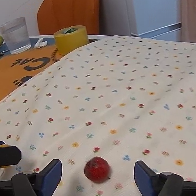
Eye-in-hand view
**Question:** Could you work out the distance between the red fruit located at (x=97, y=169) and the floral tablecloth located at (x=159, y=99)? Reply in plain English.
**Answer:** About 13.6 cm, straight-line.

**Question:** How far does the red fruit located at (x=97, y=169) lie from the point of view of this shot? Reply in plain English.
**Answer:** Somewhere near 18.3 cm.

**Question:** 4.8 cm of clearance, enough for the red fruit located at (x=97, y=169)?
**Answer:** yep

